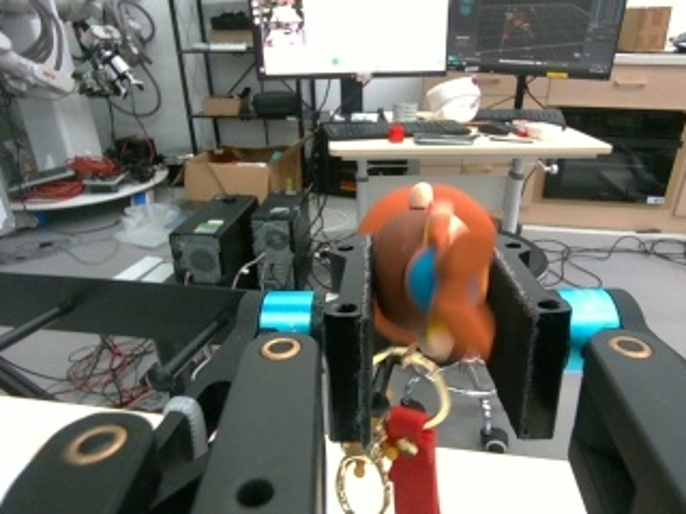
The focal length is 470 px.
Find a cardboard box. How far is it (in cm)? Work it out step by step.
Location: (258, 170)
Edge pixels: (186, 179), (301, 167)
Size in pixels = sqrt((301 - 186)^2 + (179 - 167)^2) = 116 px
Physical size ≈ 61.1 cm
Distance from the camera = focal length * physical size / size in pixels = 470 * 61.1 / 116 = 247.6 cm
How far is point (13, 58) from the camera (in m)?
2.043
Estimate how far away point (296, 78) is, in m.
1.475
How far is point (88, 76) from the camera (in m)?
2.345
